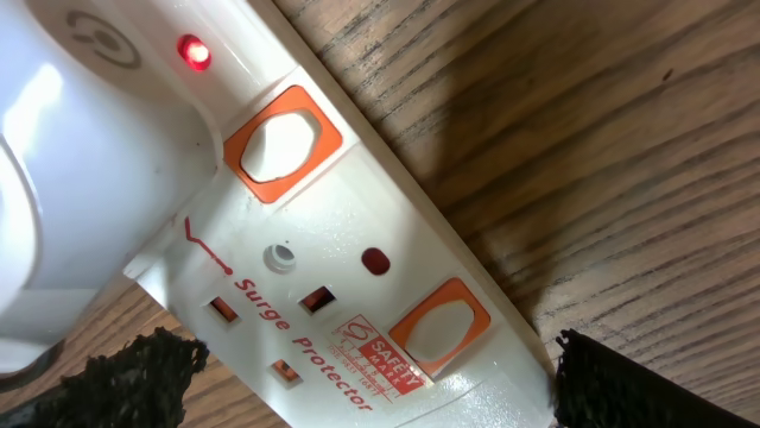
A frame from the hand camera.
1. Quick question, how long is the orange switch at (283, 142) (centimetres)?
2.2 centimetres
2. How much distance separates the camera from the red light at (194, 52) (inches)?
2.8 inches
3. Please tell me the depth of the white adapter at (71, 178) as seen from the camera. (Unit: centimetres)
4.8 centimetres
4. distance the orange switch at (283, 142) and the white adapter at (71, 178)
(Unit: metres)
0.036 metres
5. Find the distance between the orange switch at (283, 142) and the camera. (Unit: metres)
0.077 metres
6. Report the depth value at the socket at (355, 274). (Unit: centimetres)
8.5 centimetres
